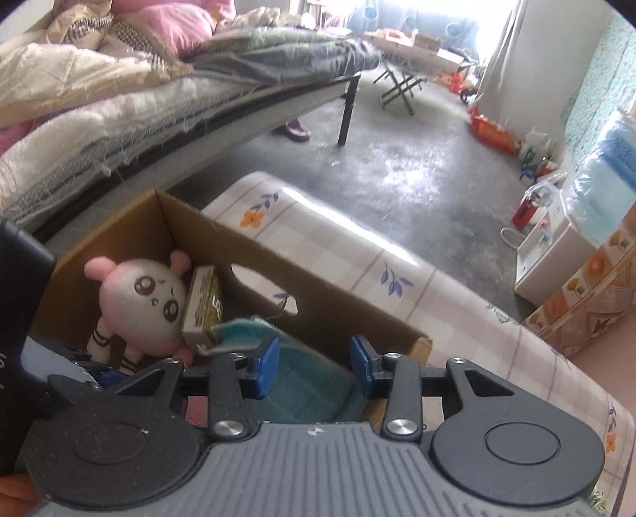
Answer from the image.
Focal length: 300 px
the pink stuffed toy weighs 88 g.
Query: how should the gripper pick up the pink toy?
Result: squeeze its body gently and lift straight up
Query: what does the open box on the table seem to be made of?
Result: brown cardboard
Query: What's the depth to the spot at pixel 260,126 (centimetres)?
Result: roughly 82.0 cm
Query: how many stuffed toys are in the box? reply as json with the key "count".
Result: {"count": 1}
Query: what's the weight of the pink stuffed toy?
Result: 88 g
